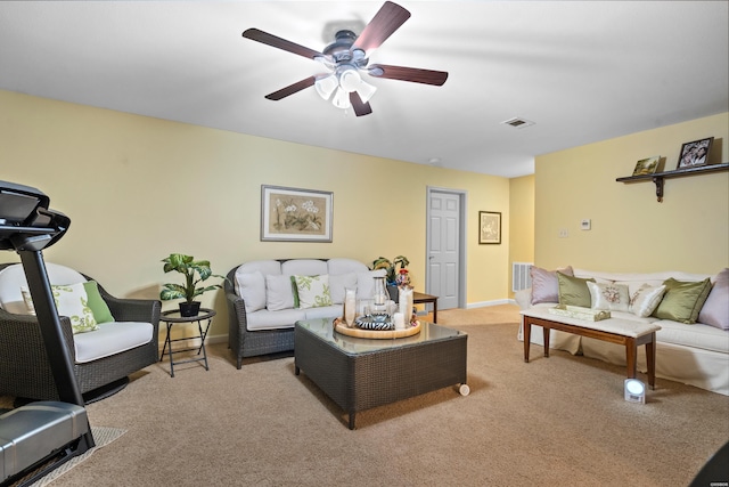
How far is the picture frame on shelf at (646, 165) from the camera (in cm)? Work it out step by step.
Edge pixels: (632, 174), (660, 157)
Real size ≈ 35.5 cm
Apparent size = √((660 - 632)² + (174 - 157)²) = 33 px
Focal length ≈ 360 px
Depth = focal length · real size / apparent size = 360 · 35.5 / 33 = 387.3 cm
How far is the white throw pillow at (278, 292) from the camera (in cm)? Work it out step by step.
Edge pixels: (279, 274), (279, 310)
Real size ≈ 35.8 cm
Apparent size = 310 - 274 = 36 px
Depth = focal length · real size / apparent size = 360 · 35.8 / 36 = 358.0 cm
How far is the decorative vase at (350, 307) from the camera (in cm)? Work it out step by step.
Edge pixels: (349, 287), (349, 327)
Real size ≈ 30.4 cm
Apparent size = 327 - 287 = 40 px
Depth = focal length · real size / apparent size = 360 · 30.4 / 40 = 273.6 cm
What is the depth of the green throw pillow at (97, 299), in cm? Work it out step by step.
Edge pixels: (87, 281), (107, 322)
Real size ≈ 37.4 cm
Apparent size = √((107 - 87)² + (322 - 281)²) = 46 px
Depth = focal length · real size / apparent size = 360 · 37.4 / 46 = 292.7 cm
